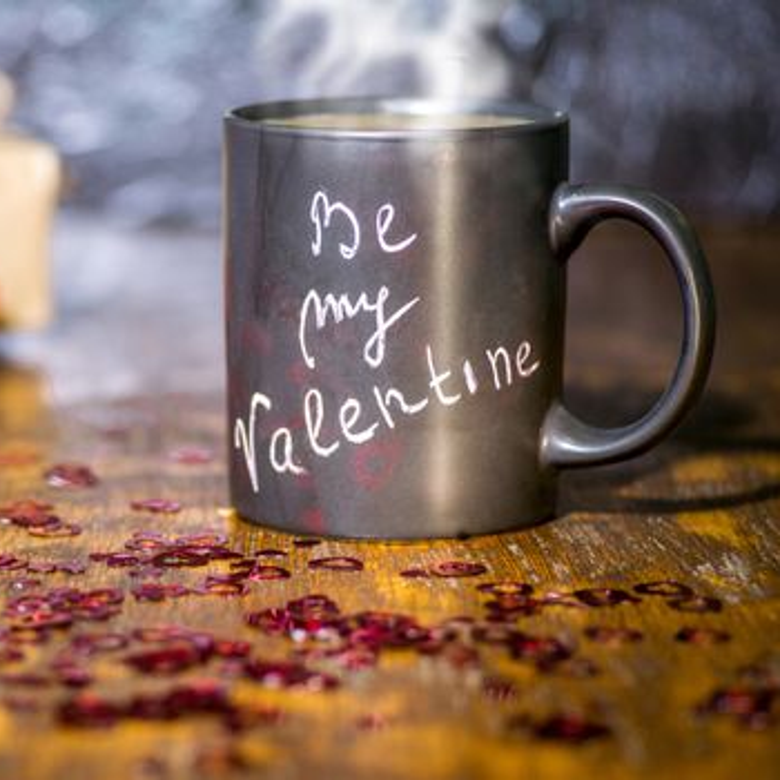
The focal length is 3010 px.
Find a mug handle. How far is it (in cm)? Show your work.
Pixel: (696, 322)
Edge pixels: (625, 457), (640, 190)
Size in the image = √((640 − 625)² + (457 − 190)²) = 267 px
Physical size ≈ 6.4 cm
Distance = focal length × physical size / size in the image = 3010 × 6.4 / 267 = 72.1 cm
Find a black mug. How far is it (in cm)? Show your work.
Pixel: (417, 317)
Edge pixels: (391, 103), (444, 535)
Size in the image = √((444 − 391)² + (535 − 103)²) = 435 px
Physical size ≈ 10.4 cm
Distance = focal length × physical size / size in the image = 3010 × 10.4 / 435 = 72.0 cm
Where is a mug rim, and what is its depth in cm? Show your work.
Pixel: (397, 105)
Edge pixels: (223, 119), (567, 119)
Size in the image = 567 − 223 = 344 px
Physical size ≈ 8.5 cm
Distance = focal length × physical size / size in the image = 3010 × 8.5 / 344 = 74.4 cm
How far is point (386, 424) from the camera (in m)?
0.719
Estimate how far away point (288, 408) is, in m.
0.727
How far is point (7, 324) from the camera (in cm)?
99.2
